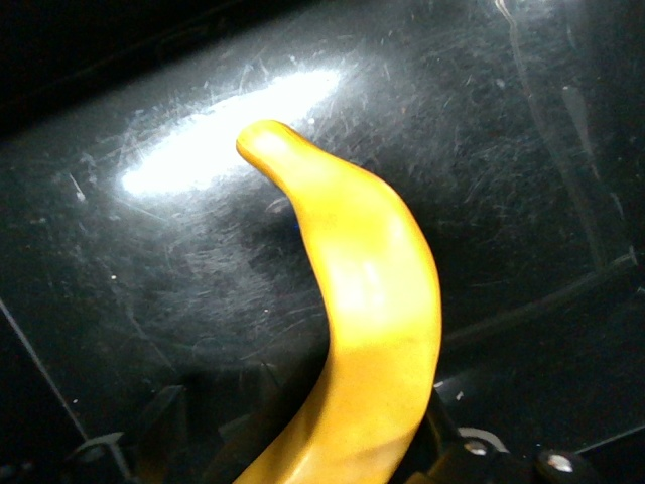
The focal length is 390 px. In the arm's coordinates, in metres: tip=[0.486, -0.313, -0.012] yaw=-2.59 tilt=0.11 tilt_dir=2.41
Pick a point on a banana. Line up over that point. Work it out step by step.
Banana: at (350, 434)
Going straight down, the gripper lands at: (301, 394)
Error right in the image ≈ 0.017 m
Error up in the image ≈ 0.011 m (measured in the arm's xy plane; from this camera angle, the point appears below the landing spot)
Image right, in the arm's axes = (cos(yaw), sin(yaw)) = (cos(-2.59), sin(-2.59)) = (-0.852, -0.524)
Image up, in the arm's axes = (-sin(yaw), cos(yaw)) = (0.524, -0.852)
Move = error right · image right + error up · image up = 0.017 · (-0.852, -0.524) + 0.011 · (0.524, -0.852) = (-0.009, -0.018) m
Target = tip + move = (0.486, -0.313) + (-0.009, -0.018) = (0.477, -0.331) m
Length of the move = √((-0.009)² + (-0.018)²) = 0.02012 m
Lined up before the move (within 0.02 m)? 0.02012 ≥ 0.02, so no
